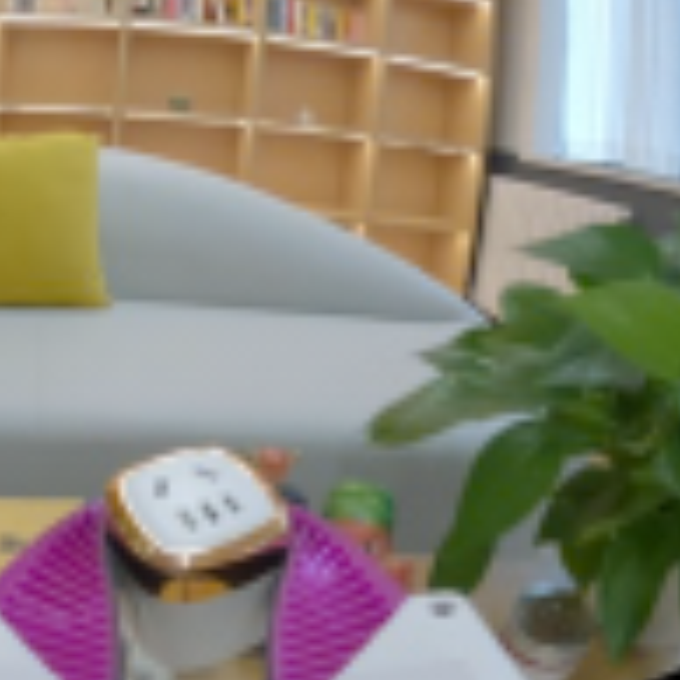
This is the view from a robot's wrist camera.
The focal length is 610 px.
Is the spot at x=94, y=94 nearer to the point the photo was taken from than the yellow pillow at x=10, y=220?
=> no
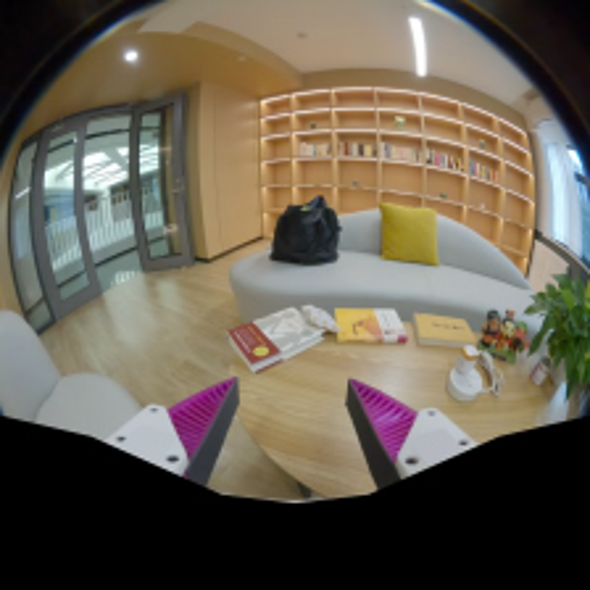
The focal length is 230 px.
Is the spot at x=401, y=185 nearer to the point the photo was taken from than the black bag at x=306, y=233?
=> no
